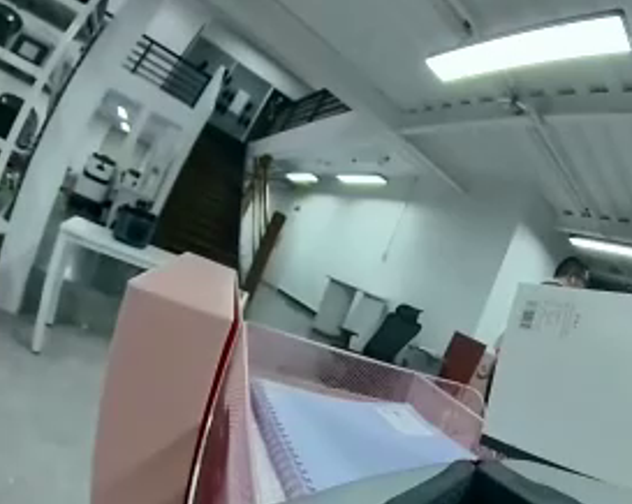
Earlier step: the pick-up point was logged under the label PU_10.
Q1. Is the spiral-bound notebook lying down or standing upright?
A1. The spiral-bound notebook is lying down.

Q2. Check whether the surface at (397, 267) lies at a greater depth than the surface at (160, 322). Return a boolean.
A2. True

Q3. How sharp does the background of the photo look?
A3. The background looks soft and somewhat blurry.

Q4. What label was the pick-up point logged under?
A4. The pick-up point was logged under the label PU_10.

Q5. How much more depth does the surface at (489, 107) have than the point seen at (343, 442)?
A5. 2.19m

Q6. is the surface at (478, 160) more distant from the lens than the surface at (362, 269)
Return a boolean.
A6. False

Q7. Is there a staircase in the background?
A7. Yes, there is.

